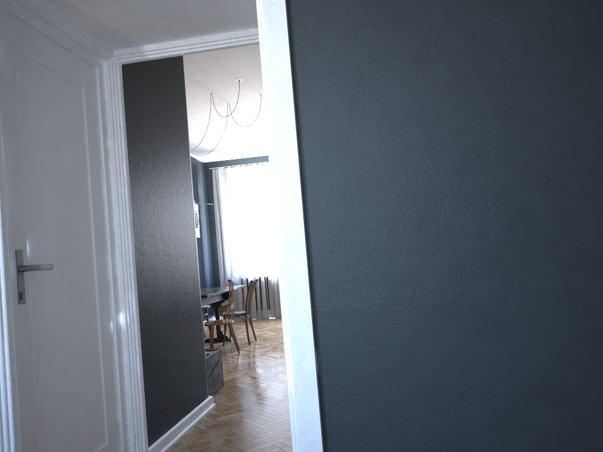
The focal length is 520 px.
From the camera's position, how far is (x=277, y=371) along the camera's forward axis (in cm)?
491

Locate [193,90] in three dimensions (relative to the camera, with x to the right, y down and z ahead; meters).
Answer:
(-1.21, -1.61, 5.84)

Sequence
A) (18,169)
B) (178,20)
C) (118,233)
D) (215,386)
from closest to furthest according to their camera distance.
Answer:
(18,169) < (178,20) < (118,233) < (215,386)

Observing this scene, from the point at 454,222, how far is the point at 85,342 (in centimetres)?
178

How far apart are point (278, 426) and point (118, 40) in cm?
242

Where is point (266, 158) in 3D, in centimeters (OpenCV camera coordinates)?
(-64, -140, 956)

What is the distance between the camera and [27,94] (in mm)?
2175

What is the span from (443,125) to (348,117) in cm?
29

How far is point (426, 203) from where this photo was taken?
1598mm

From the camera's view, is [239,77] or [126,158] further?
[239,77]

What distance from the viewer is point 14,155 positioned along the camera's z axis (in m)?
2.05

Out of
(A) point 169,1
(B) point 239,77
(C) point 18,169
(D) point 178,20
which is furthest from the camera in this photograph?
(B) point 239,77

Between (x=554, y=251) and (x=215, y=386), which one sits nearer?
(x=554, y=251)

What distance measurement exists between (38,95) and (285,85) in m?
1.24

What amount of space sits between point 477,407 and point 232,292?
4860mm

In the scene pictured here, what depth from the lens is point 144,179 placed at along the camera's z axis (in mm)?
3126

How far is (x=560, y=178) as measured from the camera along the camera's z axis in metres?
1.54

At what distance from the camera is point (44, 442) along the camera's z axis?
209 centimetres

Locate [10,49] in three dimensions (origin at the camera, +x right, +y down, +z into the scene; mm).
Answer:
(-1160, -740, 2085)

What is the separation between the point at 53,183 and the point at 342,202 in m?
1.39

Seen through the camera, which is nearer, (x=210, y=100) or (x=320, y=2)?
(x=320, y=2)

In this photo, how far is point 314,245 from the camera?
1.65 meters

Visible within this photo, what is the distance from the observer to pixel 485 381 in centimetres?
156
